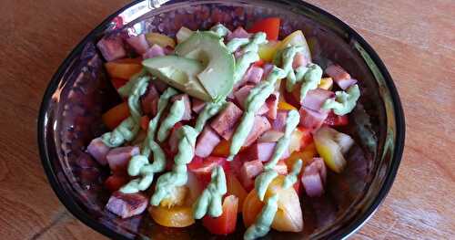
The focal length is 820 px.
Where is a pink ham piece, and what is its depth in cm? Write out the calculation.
Position in the image: (126, 204)
Opposite edges: (106, 205), (146, 203)
Size in the image = sqrt((146 - 106)**2 + (205 - 203)**2) = 40 px
Actual size ~ 2.4 cm
Depth = focal length * actual size / size in the image = 820 * 2.4 / 40 = 49.2 cm
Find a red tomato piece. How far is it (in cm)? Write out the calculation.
Position in the image: (224, 218)
Opposite edges: (212, 233), (237, 198)
Size in the image = sqrt((237 - 212)**2 + (233 - 198)**2) = 43 px
Actual size ~ 2.5 cm
Depth = focal length * actual size / size in the image = 820 * 2.5 / 43 = 47.7 cm
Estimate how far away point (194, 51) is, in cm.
51.0
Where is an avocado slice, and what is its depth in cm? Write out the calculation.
Position in the image: (210, 62)
Opposite edges: (194, 33), (227, 94)
Size in the image = sqrt((227 - 194)**2 + (94 - 33)**2) = 69 px
Actual size ~ 4.3 cm
Depth = focal length * actual size / size in the image = 820 * 4.3 / 69 = 51.1 cm
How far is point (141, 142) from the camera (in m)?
0.51
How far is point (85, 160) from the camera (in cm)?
50.8
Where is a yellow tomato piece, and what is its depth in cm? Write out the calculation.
Position in the image: (285, 207)
Opposite edges: (245, 201), (301, 213)
Size in the image = sqrt((301 - 245)**2 + (213 - 201)**2) = 57 px
Actual size ~ 3.3 cm
Depth = focal length * actual size / size in the image = 820 * 3.3 / 57 = 47.5 cm
